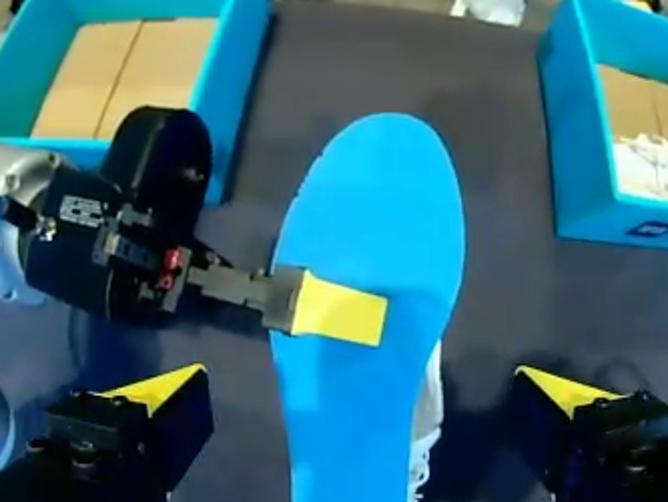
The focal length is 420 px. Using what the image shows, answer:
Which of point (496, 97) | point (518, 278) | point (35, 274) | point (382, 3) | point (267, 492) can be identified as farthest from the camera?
point (382, 3)

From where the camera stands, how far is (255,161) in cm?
50.3

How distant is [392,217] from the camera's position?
199 millimetres

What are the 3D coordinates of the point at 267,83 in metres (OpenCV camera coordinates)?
(-0.091, -0.222, 0.528)

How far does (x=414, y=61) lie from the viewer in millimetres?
531

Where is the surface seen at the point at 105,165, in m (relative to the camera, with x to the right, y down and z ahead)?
(-0.110, -0.039, 0.178)

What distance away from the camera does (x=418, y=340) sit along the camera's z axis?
18.4cm

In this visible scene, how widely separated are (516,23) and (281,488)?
70.02 inches

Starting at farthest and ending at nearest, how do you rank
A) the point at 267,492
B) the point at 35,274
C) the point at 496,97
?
the point at 496,97
the point at 267,492
the point at 35,274

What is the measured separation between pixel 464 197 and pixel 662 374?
37.1 cm

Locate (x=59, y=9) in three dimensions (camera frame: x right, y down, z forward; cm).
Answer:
(-45.8, -37.8, 49.6)

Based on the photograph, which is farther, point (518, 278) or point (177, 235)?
point (518, 278)

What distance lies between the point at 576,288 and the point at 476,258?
13.8cm

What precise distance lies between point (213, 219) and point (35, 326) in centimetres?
30.2

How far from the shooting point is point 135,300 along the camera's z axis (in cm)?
17.5

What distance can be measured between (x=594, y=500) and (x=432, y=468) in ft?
1.340

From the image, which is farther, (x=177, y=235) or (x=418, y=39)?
(x=418, y=39)

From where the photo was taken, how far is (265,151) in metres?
0.506

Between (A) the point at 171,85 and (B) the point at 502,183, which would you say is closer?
(B) the point at 502,183

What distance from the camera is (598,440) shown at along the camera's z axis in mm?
64

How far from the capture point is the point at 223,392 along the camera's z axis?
1.456ft

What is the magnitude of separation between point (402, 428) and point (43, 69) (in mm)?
701

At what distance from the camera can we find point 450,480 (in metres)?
0.412
